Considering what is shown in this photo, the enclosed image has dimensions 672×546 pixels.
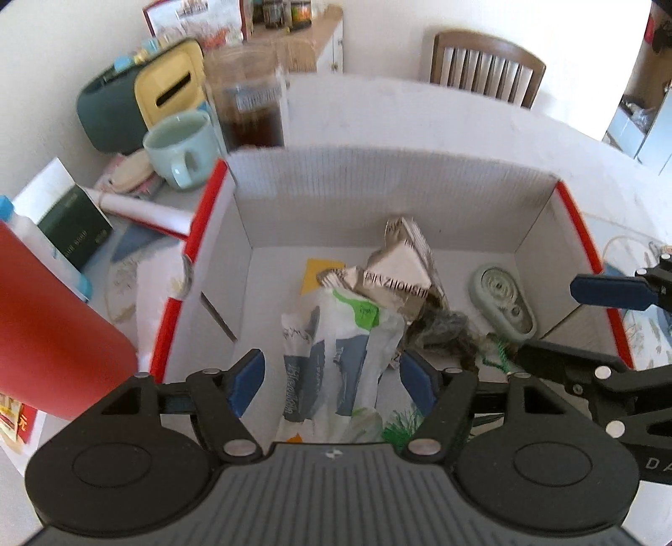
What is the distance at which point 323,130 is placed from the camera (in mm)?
416

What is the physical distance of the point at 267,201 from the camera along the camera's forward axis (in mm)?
253

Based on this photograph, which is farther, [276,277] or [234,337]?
[276,277]

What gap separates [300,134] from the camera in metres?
0.411

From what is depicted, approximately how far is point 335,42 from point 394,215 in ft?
2.722

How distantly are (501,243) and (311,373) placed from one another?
229mm

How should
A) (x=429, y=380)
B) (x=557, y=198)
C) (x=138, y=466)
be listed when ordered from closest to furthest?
(x=138, y=466) < (x=429, y=380) < (x=557, y=198)

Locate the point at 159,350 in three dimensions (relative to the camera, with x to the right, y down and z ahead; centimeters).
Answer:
(-8.7, 3.5, 13.8)

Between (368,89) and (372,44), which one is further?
(372,44)

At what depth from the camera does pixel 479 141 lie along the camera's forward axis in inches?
16.16

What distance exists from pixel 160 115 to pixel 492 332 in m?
0.486

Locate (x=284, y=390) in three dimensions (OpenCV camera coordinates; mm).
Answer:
(-37, 86, 231)

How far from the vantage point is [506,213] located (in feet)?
0.812

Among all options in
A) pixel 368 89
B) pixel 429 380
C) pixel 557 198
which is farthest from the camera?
pixel 368 89

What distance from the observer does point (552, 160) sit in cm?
40.0

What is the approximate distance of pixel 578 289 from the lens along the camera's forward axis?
0.457ft

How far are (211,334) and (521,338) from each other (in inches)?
9.67

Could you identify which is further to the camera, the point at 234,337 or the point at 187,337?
the point at 234,337

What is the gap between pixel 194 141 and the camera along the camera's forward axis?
11.56 inches

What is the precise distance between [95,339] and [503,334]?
329 mm

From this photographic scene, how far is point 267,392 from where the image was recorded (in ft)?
0.755

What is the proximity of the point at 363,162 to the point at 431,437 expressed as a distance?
0.660 feet

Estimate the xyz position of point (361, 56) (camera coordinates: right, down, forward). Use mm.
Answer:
(111, -861, 993)
